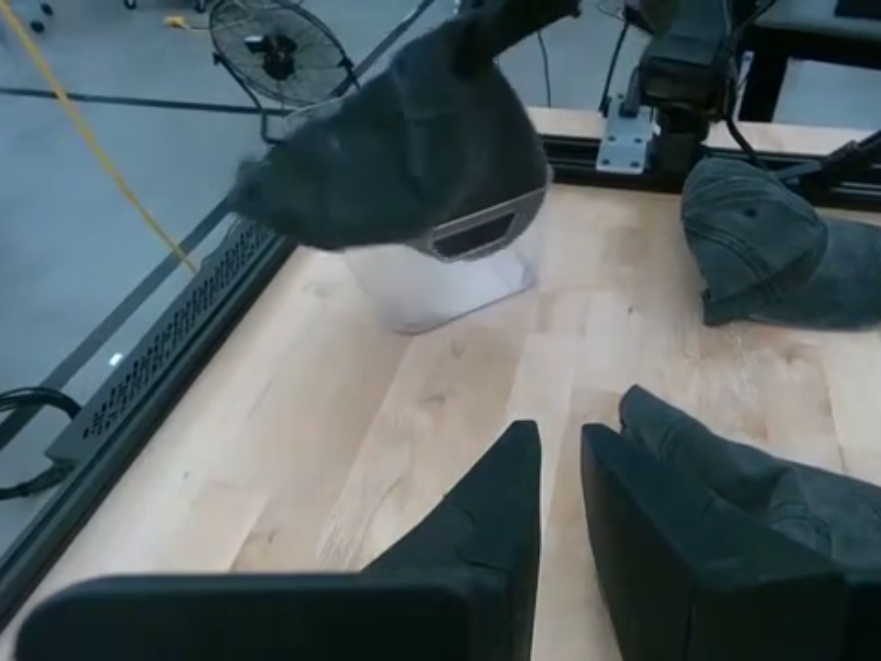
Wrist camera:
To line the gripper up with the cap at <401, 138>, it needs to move 7.2 centimetres left.
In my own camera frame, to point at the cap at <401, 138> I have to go up.
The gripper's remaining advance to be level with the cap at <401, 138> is 29.8 centimetres.
